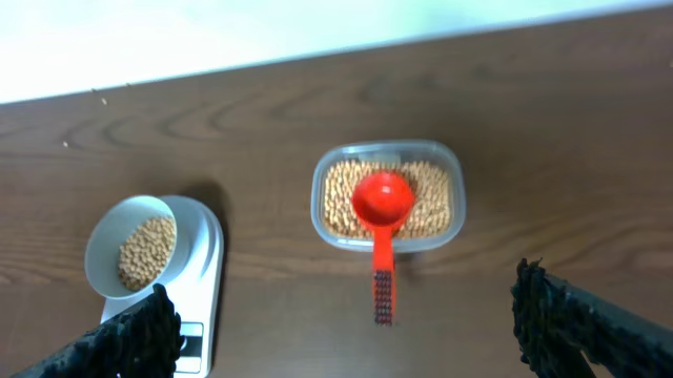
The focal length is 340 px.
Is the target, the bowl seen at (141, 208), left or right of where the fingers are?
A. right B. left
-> B
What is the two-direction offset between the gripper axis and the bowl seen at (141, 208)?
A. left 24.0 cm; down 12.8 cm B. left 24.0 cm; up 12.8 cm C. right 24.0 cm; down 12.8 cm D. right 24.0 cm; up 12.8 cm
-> A
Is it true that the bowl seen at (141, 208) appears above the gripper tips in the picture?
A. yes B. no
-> A
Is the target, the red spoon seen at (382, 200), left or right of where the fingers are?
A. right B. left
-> A
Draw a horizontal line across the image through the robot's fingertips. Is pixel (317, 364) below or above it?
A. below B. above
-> A
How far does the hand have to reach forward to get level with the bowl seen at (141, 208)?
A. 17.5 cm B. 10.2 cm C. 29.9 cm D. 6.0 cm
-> C
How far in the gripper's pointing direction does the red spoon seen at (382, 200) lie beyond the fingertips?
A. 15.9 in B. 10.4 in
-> B
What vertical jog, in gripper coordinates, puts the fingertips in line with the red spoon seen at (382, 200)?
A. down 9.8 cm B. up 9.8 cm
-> A
